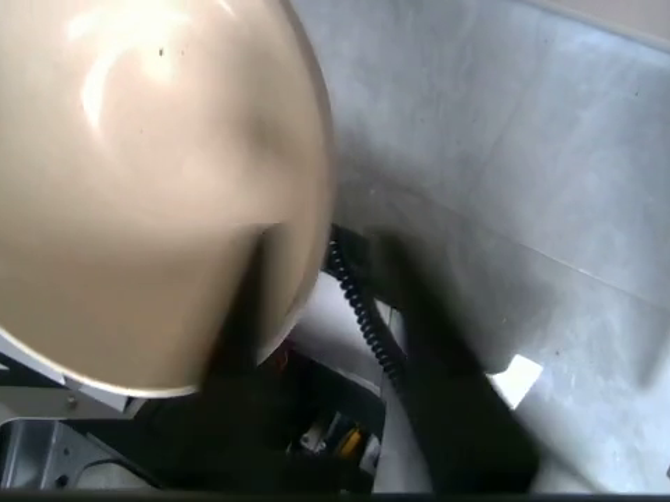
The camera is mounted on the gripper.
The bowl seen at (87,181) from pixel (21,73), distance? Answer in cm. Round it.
Approximately 4 cm
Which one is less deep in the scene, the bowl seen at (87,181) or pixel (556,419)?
The bowl seen at (87,181)
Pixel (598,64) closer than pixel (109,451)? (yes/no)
No
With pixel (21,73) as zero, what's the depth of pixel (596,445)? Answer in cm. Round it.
Approximately 54 cm
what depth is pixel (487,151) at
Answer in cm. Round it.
Approximately 64 cm
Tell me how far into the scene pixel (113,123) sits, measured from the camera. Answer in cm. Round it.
Approximately 14 cm
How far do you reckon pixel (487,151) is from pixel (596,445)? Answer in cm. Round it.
Approximately 44 cm
